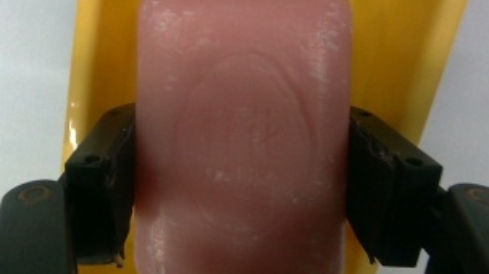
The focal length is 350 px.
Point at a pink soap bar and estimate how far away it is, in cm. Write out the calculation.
Position in the image: (244, 97)
Edge pixels: (135, 137), (345, 141)
Apparent size = √((345 − 135)² + (141 − 137)²) = 210 px
Actual size ≈ 4.5 cm
Depth = focal length × actual size / apparent size = 350 × 4.5 / 210 = 7.5 cm
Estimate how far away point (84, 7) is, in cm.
9.0
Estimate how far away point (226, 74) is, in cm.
7.1
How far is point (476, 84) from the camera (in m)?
0.118
